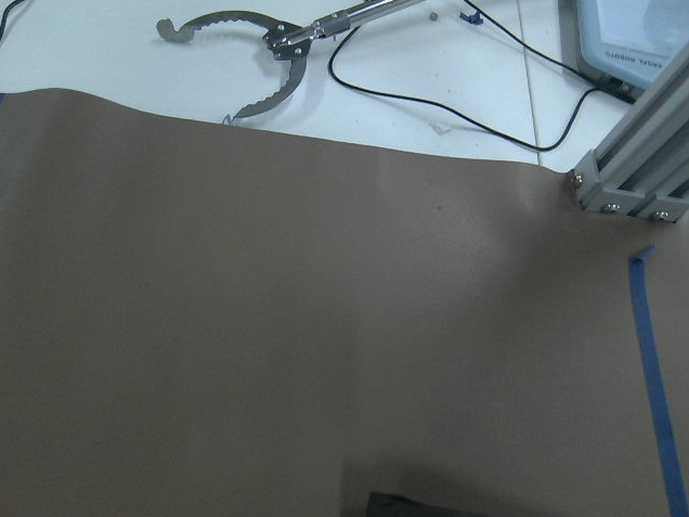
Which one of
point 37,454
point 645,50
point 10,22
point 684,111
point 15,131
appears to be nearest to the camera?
point 37,454

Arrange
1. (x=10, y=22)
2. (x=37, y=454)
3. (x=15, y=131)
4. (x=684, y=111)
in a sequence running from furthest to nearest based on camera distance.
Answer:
(x=10, y=22), (x=15, y=131), (x=684, y=111), (x=37, y=454)

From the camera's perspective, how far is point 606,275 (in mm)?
302

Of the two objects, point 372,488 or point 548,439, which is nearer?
point 372,488

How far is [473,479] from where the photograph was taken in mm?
240

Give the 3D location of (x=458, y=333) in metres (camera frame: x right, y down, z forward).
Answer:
(0.062, 0.041, 0.274)

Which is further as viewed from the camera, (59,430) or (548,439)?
(548,439)

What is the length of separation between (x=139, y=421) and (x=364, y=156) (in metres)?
0.198

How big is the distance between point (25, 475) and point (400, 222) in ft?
0.736

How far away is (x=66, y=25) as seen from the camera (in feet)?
1.591

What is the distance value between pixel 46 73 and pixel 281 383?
388 millimetres

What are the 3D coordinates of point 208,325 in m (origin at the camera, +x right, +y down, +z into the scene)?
(-0.070, 0.035, 0.259)

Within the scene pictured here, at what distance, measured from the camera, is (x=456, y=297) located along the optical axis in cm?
28.4

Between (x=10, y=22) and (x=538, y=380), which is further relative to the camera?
(x=10, y=22)

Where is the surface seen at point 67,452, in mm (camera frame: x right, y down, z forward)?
(-124, 87, 224)

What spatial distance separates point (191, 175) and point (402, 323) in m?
0.151

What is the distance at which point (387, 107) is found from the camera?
1.604 ft

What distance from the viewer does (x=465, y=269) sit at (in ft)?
0.960

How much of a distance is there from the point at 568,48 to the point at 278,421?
1.740 ft

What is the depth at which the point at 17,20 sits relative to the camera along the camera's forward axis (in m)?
0.480

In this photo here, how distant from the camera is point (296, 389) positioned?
0.249m

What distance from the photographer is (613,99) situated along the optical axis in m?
0.534

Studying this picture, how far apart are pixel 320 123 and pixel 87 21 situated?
0.830ft
